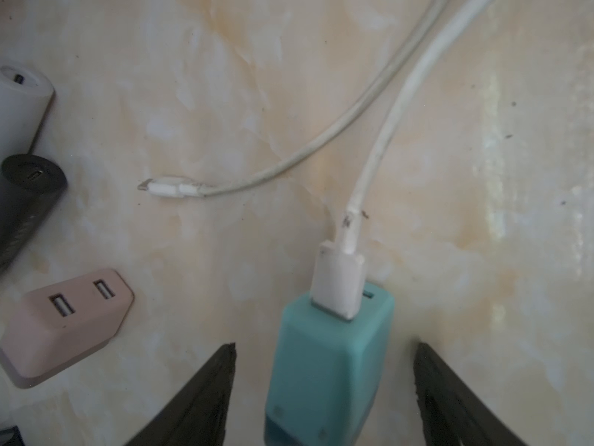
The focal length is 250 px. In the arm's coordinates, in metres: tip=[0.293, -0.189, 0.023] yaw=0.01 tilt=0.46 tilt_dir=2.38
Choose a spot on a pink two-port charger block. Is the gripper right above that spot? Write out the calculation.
Pink two-port charger block: at (65, 327)
Spot straight below the gripper: (337, 336)
Offset right in the image ≈ -0.129 m
Offset up in the image ≈ -0.003 m
Image right, in the arm's axes = (cos(yaw), sin(yaw)) = (cos(0.01), sin(0.01)) = (1.000, 0.010)
Image up, in the arm's axes = (-sin(yaw), cos(yaw)) = (-0.010, 1.000)
Move = offset right × image right + offset up × image up = -0.129 × (1.000, 0.010) + (-0.003) × (-0.010, 1.000) = (-0.129, -0.004) m
Target = tip + move = (0.293, -0.189) + (-0.129, -0.004) = (0.164, -0.193) m
Length of the move = √((-0.129)² + (-0.004)²) = 0.129 m
Lined up (within 0.02 m)? 0.129 ≥ 0.02, so no
